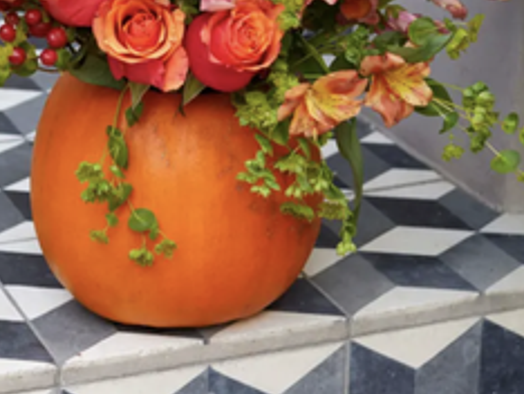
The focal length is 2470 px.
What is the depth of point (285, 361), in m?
1.738
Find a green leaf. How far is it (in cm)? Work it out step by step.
Position in the image: (352, 157)
Endpoints: (345, 122), (357, 220)
Size in pixels = sqrt((357 - 345)^2 + (220 - 122)^2) = 99 px
Physical size ≈ 6.7 cm
Depth = focal length * physical size / size in pixels = 2470 * 6.7 / 99 = 167.2 cm
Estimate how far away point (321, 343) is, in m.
1.757
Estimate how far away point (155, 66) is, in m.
1.587
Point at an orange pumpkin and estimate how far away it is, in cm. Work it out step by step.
Position in the image: (182, 202)
Endpoints: (39, 128), (285, 289)
Size in pixels = sqrt((285 - 39)^2 + (289 - 128)^2) = 294 px
Physical size ≈ 19.9 cm
Depth = focal length * physical size / size in pixels = 2470 * 19.9 / 294 = 167.2 cm
